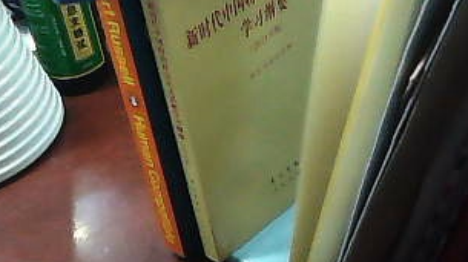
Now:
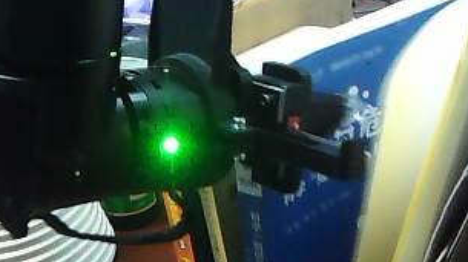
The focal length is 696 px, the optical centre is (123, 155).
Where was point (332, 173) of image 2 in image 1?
moved
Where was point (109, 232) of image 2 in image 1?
[55, 96]
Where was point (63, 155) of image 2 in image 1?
moved
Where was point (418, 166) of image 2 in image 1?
out of view
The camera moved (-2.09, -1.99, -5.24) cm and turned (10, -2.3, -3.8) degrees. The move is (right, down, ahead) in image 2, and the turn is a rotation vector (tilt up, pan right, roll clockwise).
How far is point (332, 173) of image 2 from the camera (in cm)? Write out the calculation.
Same point in image 1: it moved, so can't triangulate
Depth by eye ≈ 29.0 cm
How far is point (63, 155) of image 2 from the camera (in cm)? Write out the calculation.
Same point in image 1: it moved, so can't triangulate
Depth by eye ≈ 26.4 cm
